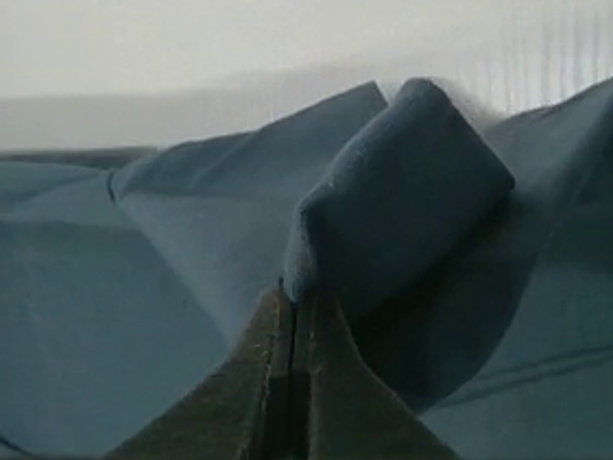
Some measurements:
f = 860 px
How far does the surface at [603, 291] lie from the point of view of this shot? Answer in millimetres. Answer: Around 266 mm
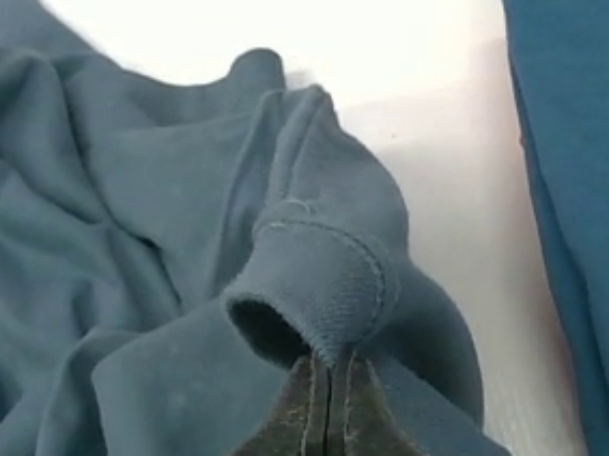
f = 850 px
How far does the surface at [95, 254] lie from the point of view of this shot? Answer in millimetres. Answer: Around 318 mm
